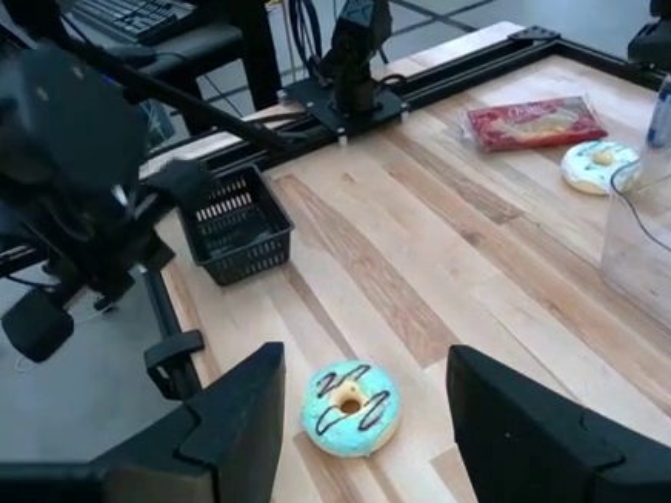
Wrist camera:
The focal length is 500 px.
Comparing the black basket with the mint-iced doughnut, the nearer to the camera is the mint-iced doughnut.
The real-world width of the mint-iced doughnut is close to 8 centimeters.
